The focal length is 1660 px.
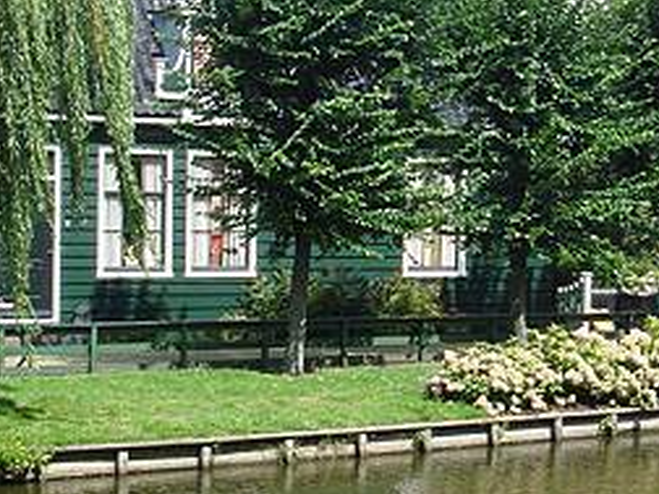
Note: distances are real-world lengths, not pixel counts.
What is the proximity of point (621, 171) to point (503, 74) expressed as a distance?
11.3 ft

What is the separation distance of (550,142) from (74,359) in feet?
28.7

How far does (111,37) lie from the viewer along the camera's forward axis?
20.5m

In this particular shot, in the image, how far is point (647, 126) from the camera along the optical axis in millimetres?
29999

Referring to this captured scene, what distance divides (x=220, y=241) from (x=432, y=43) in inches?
235

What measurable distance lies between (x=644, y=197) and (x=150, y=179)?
29.1 ft

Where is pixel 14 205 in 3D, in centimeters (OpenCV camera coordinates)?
(-377, -50, 2039)

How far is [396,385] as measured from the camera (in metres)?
26.1

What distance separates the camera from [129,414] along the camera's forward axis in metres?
22.7

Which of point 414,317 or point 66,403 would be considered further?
point 414,317

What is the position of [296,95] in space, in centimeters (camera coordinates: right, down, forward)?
(-50, -237, 2620)

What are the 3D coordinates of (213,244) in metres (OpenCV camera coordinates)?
(-2.11, -0.05, 30.66)

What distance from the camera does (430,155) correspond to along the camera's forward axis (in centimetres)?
2864

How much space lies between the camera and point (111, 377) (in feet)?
82.5

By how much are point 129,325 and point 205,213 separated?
15.4 feet

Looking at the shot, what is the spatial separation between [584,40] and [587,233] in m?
3.38

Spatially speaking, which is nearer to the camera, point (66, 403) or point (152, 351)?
point (66, 403)

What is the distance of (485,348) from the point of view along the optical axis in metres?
26.0

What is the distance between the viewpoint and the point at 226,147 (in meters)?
26.0

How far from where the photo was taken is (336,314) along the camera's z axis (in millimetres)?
30307

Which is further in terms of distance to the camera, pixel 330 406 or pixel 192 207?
pixel 192 207
